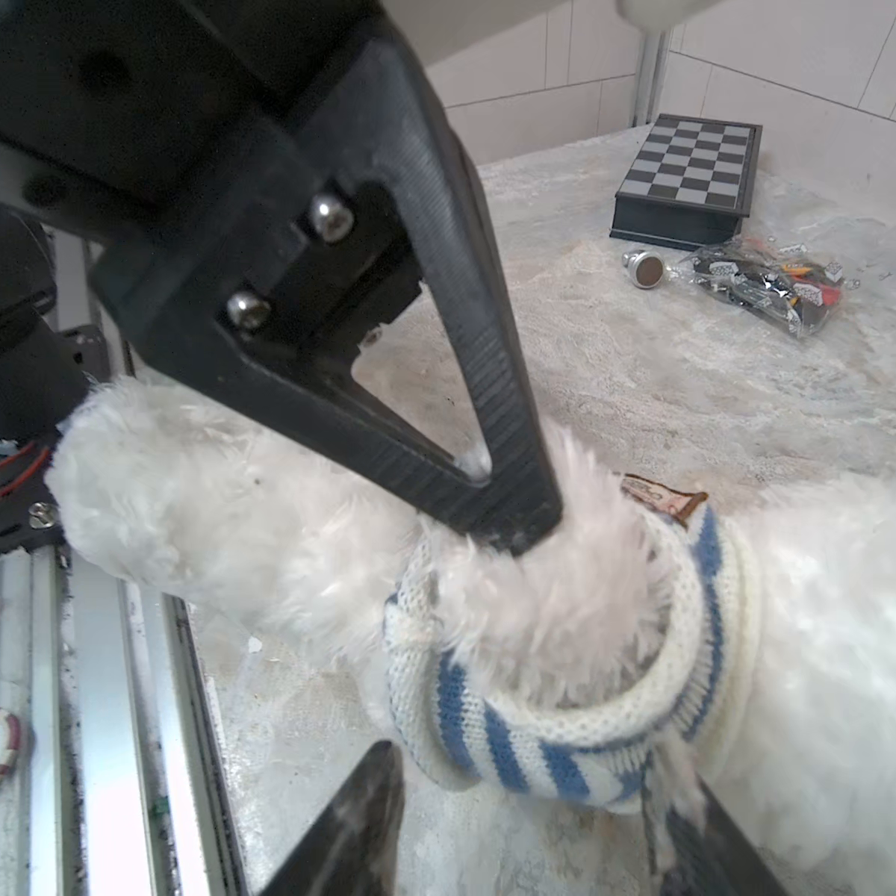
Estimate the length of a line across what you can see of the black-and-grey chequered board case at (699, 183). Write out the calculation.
Physical size ≈ 12.4 cm
Opposite edges: (627, 172), (752, 191)
Size in pixels = √((752 − 627)² + (191 − 172)²) = 126 px
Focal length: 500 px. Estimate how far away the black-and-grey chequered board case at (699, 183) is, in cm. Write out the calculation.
Depth = focal length × physical size ÷ size in pixels = 500 × 12.4 ÷ 126 = 49.2 cm
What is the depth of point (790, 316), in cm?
38.2
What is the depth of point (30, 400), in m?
0.299
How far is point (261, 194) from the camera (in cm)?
8.1
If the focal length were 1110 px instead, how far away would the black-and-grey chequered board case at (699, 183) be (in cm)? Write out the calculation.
Depth = focal length × physical size ÷ size in pixels = 1110 × 12.4 ÷ 126 = 109.2 cm
